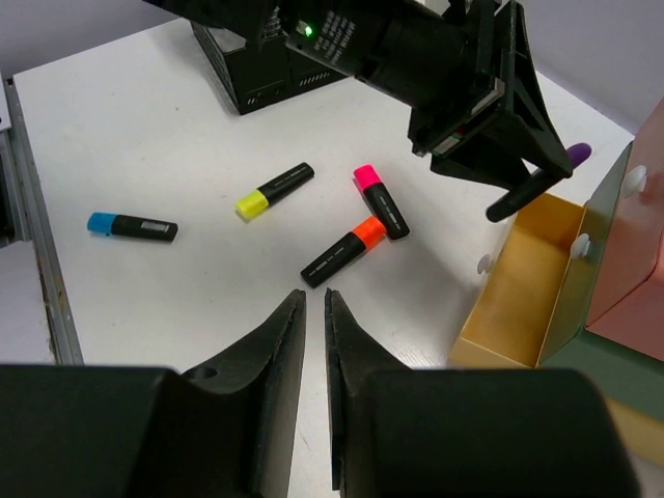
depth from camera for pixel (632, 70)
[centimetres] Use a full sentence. As far as I can tell, pixel (632, 70) is 51.0 centimeters from the camera.
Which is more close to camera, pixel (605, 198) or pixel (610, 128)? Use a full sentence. Checking pixel (605, 198) against pixel (610, 128), the one with less depth is pixel (605, 198).
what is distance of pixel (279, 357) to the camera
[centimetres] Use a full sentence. The distance from the camera to pixel (279, 357) is 8.7 centimeters.
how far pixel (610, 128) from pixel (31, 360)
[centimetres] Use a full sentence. The direct distance between pixel (610, 128) and pixel (31, 360) works out to 73.7 centimeters.
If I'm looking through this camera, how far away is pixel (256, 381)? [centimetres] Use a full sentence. The camera sees pixel (256, 381) at a depth of 6.9 centimeters.
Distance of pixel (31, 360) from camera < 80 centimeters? Yes
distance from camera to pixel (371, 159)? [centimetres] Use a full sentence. The estimated depth of pixel (371, 159) from the camera is 52.5 centimeters.
